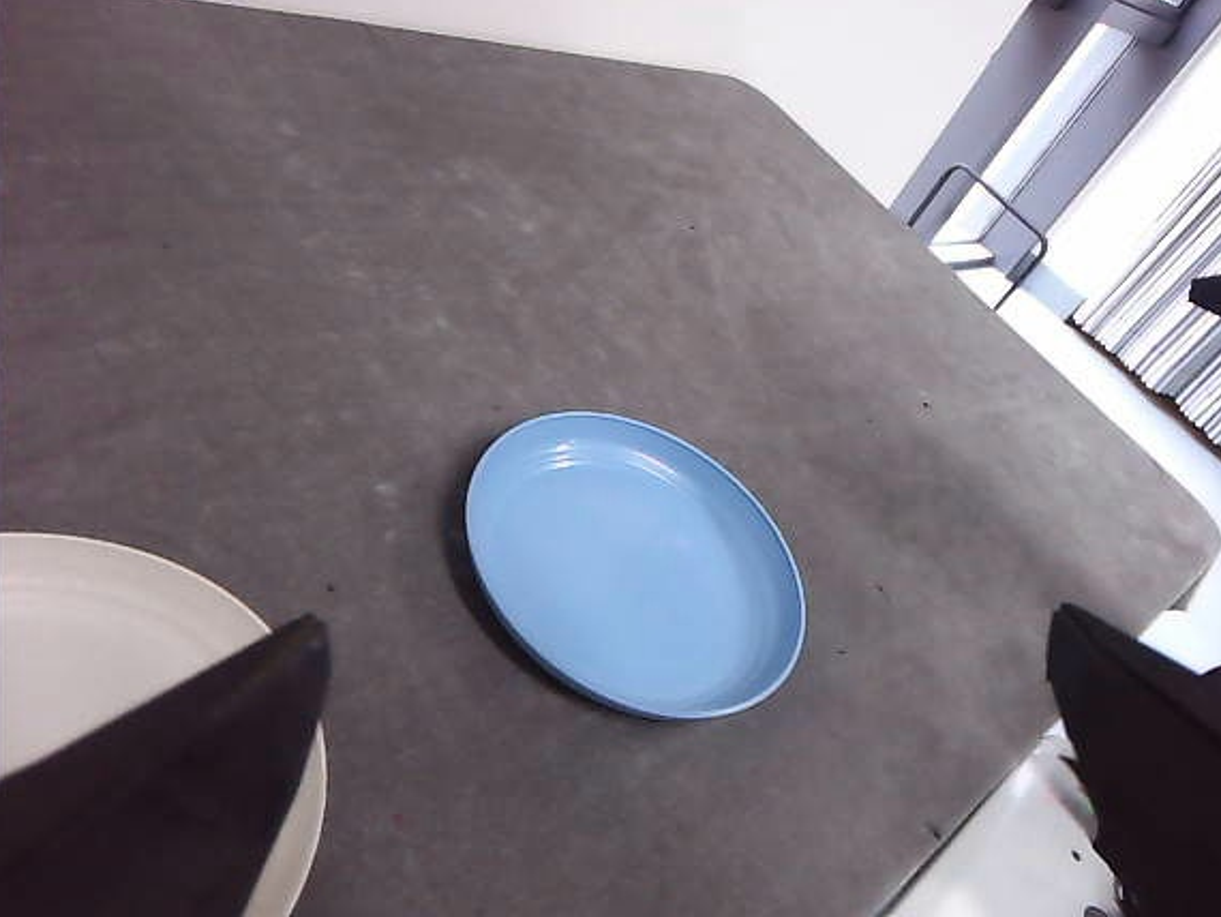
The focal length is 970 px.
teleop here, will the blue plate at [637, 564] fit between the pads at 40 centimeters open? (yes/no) yes
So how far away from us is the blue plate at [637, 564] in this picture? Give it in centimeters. 54 centimeters
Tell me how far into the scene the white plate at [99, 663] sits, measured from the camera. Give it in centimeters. 38 centimeters
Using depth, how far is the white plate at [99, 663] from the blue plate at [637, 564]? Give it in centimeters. 26 centimeters
